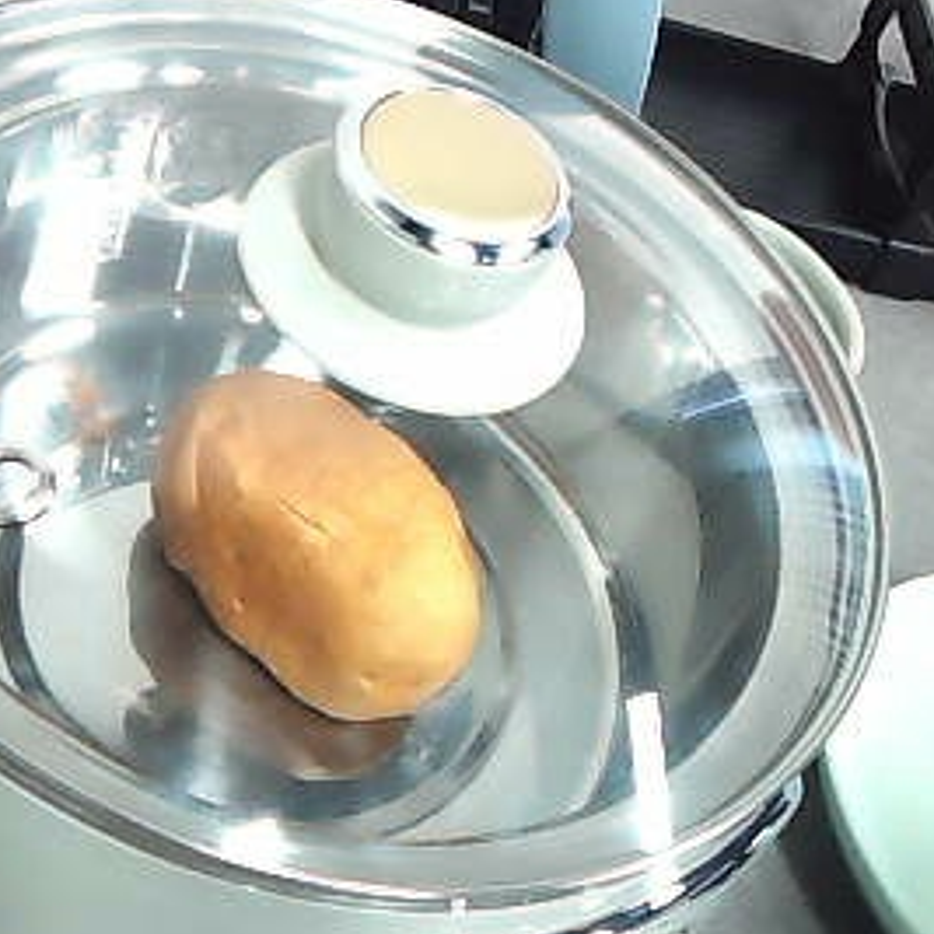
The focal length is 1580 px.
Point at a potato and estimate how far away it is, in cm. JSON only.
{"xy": [313, 529], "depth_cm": 35.9}
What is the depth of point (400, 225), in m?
0.28
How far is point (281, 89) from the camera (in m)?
0.40
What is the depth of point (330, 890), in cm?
26.6
